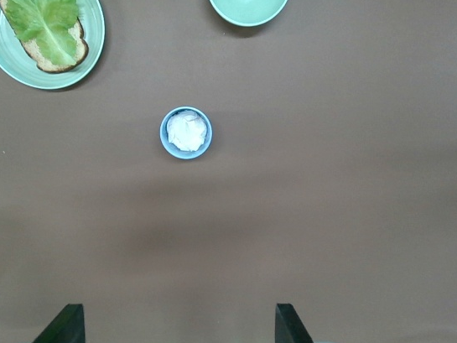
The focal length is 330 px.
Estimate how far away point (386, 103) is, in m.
0.594
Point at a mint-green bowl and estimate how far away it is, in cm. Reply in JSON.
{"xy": [247, 4], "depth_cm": 53.3}
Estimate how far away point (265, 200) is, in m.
0.631
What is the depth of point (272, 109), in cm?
58.9
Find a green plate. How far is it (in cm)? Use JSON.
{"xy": [6, 49], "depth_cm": 53.5}
